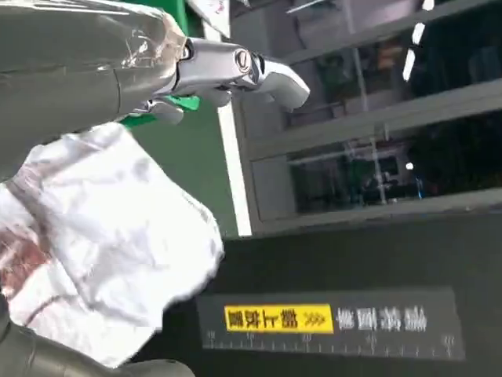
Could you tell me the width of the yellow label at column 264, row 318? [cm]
I'd estimate 2.3 cm.
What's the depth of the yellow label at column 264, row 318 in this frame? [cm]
Looks like 28.3 cm.
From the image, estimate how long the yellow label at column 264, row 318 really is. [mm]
It comes to about 91 mm.
